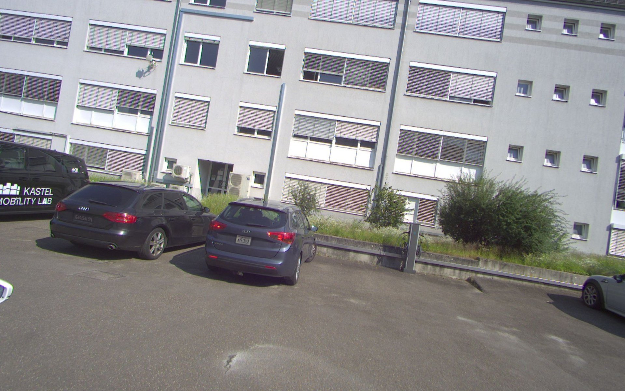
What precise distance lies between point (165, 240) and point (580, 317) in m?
9.27

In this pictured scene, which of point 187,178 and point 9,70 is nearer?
point 187,178

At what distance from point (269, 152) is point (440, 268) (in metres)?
9.69

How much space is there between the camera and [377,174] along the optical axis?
1569 centimetres

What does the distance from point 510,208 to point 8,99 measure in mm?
24364

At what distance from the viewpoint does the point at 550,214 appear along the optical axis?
989 centimetres

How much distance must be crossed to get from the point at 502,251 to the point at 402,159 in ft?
21.4

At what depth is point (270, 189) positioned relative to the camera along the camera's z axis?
16.0 metres

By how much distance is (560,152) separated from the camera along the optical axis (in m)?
15.3

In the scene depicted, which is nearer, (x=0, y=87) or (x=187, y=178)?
(x=187, y=178)

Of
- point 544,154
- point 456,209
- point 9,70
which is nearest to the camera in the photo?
point 456,209

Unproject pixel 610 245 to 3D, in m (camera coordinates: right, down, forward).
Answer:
(13.74, 1.86, 14.91)

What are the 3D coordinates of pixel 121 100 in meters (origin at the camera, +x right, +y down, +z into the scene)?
(-10.09, -5.22, 16.85)

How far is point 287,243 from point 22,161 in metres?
7.13

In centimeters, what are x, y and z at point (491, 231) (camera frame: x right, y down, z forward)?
(595, 86, 1077)

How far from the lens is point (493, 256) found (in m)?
10.4

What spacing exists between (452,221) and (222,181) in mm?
14126

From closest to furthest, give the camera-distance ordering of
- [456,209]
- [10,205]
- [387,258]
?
[10,205]
[387,258]
[456,209]

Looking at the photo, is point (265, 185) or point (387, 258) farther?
point (265, 185)

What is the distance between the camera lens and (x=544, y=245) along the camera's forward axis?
34.2ft

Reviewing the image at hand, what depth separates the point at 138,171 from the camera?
16.6m

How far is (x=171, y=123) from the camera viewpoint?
54.2 feet

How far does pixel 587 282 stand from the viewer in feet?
27.5
